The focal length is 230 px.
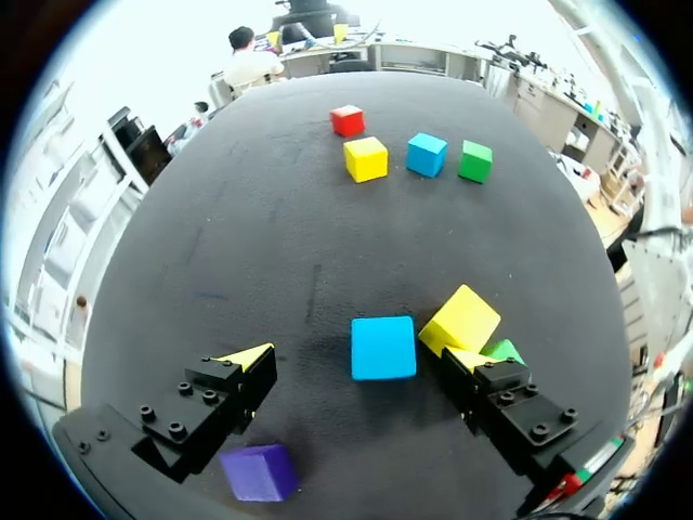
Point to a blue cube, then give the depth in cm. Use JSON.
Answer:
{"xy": [384, 347], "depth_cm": 10.1}

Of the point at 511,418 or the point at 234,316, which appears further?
the point at 234,316

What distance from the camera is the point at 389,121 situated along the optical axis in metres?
0.272

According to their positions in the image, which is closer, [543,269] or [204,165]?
[543,269]

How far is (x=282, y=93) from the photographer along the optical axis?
0.398 metres

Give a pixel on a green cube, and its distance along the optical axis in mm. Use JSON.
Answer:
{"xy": [500, 349], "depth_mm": 96}

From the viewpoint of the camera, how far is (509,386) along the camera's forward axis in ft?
0.193

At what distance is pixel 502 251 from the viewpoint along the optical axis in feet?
0.522

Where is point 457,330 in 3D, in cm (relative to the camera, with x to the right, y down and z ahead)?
(5.0, 3.3, 10.3)

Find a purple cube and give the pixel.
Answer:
(261, 472)

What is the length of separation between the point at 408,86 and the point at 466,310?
0.487 meters

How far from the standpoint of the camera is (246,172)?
231mm

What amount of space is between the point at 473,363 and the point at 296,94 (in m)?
0.534

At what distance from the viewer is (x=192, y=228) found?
0.193 m

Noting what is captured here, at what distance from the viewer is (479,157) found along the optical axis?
0.177 meters

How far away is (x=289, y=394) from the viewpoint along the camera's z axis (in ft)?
0.385

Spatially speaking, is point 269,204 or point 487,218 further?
point 269,204

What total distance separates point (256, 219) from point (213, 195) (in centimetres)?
8.7

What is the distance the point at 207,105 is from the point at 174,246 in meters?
2.133

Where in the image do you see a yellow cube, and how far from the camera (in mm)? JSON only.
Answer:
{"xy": [462, 319], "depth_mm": 106}

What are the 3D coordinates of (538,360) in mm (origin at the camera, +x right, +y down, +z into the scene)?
(129, 68, 113)
